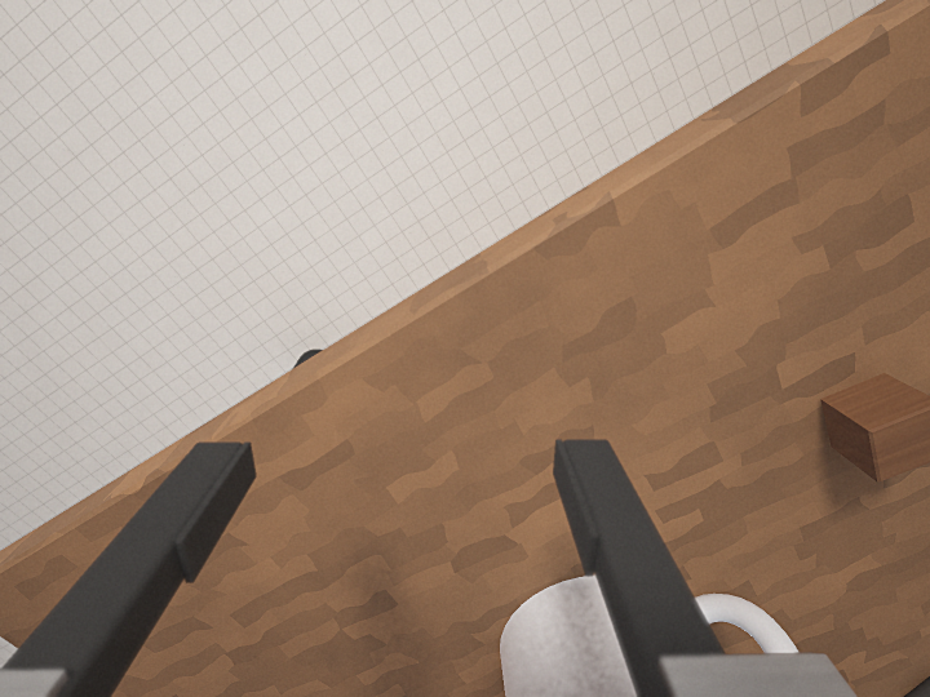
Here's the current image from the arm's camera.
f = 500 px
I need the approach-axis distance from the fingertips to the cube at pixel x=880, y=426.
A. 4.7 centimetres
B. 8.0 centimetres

A.

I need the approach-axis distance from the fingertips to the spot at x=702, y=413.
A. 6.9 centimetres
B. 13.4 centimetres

A.

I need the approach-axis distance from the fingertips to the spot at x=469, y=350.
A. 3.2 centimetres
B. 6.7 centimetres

B.

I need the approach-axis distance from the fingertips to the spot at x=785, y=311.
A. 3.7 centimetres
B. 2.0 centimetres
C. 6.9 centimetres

C.

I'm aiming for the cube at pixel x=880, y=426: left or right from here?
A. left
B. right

B.

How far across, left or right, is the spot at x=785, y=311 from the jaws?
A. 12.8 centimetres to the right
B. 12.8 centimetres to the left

A.

